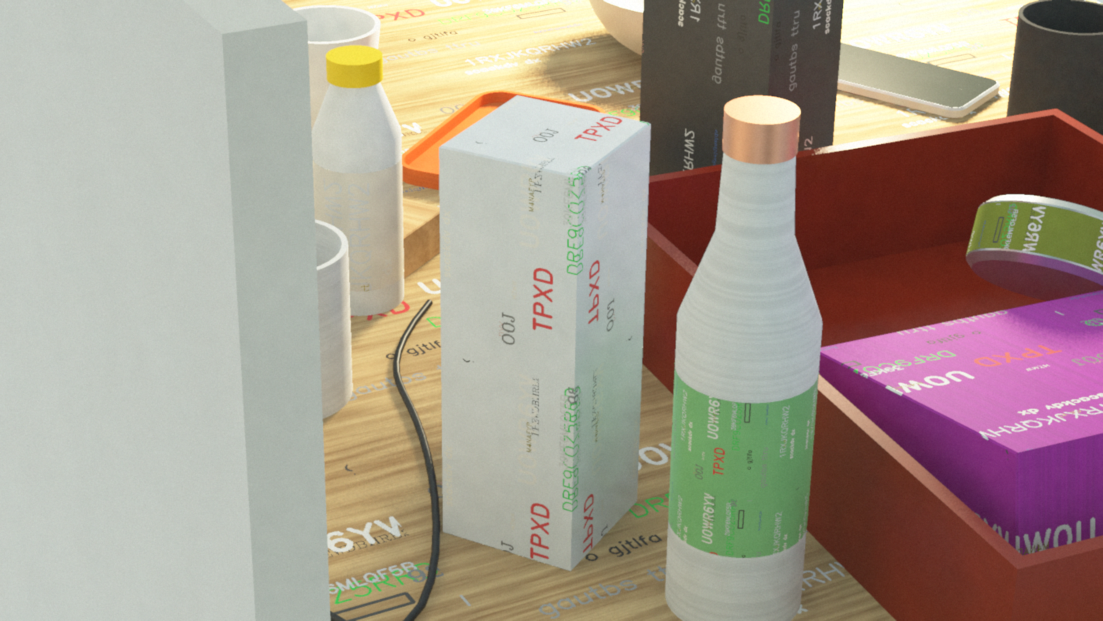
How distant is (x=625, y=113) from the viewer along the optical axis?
1488 mm

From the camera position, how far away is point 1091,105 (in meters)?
1.438

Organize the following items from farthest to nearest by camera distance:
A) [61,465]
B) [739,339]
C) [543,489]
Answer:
[543,489], [739,339], [61,465]

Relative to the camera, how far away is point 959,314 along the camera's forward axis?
48.13 inches

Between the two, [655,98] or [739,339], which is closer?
[739,339]

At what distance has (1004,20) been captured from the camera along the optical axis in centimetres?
166.4

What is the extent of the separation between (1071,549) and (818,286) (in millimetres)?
389

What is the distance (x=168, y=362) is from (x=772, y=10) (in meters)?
0.722

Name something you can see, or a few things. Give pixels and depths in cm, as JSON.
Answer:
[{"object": "bottle", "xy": [362, 176], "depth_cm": 118.1}]

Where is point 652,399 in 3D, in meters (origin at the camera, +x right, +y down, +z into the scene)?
(0.052, 0.046, 1.140)

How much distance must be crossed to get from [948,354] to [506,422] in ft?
0.699

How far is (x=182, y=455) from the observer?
580 mm

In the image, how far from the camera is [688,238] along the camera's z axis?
122.6cm

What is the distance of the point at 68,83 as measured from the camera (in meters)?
0.603

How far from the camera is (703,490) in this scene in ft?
3.046

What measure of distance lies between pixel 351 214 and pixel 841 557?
344 millimetres

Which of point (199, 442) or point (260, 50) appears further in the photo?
point (199, 442)

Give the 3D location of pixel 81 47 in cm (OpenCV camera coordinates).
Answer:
(-12.4, -6.9, 58.5)
